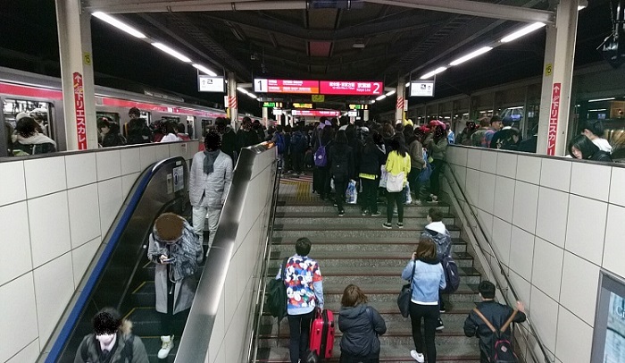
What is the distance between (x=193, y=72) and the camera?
18.3 m

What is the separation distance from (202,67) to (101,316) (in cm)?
783

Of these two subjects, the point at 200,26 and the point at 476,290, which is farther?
the point at 200,26

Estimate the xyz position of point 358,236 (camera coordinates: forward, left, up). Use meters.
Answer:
(5.52, -0.70, -0.84)

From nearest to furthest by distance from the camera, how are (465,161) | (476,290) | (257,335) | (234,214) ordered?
(234,214), (257,335), (476,290), (465,161)

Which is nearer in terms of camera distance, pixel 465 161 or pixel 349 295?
pixel 349 295

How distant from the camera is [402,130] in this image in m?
6.73

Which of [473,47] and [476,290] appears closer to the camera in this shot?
[476,290]

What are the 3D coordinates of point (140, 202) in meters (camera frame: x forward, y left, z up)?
(3.86, 1.84, -0.22)

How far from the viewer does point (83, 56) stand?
13.4ft

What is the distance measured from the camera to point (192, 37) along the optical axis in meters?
8.02

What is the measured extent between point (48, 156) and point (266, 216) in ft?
9.47

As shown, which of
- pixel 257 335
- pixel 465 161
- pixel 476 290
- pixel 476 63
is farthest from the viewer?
pixel 476 63

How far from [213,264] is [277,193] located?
357cm

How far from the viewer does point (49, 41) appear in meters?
10.3

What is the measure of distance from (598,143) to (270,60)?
11104mm

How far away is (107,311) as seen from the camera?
2.21 m

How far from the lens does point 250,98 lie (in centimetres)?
2547

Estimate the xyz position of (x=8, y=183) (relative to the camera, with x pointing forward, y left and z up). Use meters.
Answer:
(2.13, 1.80, -0.01)

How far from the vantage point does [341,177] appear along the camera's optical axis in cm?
574

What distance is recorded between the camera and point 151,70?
16500 mm

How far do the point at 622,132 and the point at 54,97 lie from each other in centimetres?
758

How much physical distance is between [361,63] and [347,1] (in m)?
8.96
